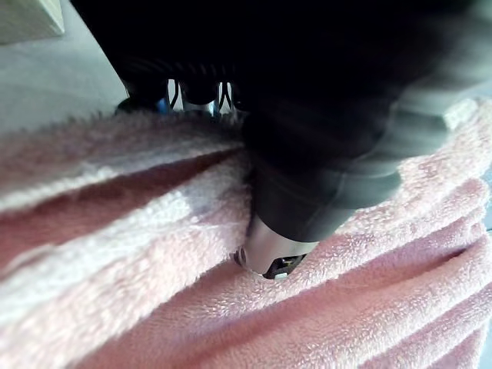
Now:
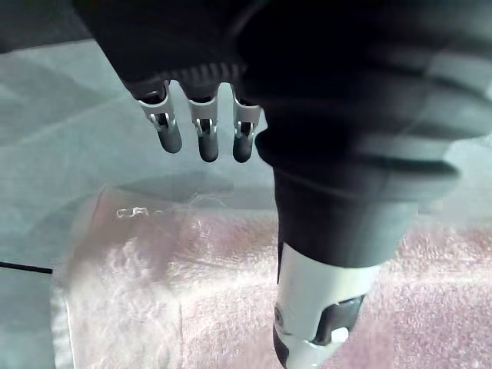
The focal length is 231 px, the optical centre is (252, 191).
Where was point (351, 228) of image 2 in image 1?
on the gripper
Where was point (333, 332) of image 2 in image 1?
on the gripper
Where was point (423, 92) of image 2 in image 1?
on the gripper
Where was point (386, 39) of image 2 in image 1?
on the gripper
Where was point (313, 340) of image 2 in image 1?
on the gripper
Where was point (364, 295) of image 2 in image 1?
on the gripper
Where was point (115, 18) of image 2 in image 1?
on the gripper
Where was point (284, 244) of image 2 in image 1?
on the gripper
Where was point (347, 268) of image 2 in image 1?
on the gripper
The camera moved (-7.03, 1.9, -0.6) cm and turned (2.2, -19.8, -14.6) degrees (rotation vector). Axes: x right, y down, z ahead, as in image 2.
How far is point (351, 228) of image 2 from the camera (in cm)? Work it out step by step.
In image 1: it moves with the camera, so can't triangulate
Depth ≈ 6.0 cm
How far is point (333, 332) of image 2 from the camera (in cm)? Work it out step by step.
In image 1: it moves with the camera, so can't triangulate
Depth ≈ 8.0 cm
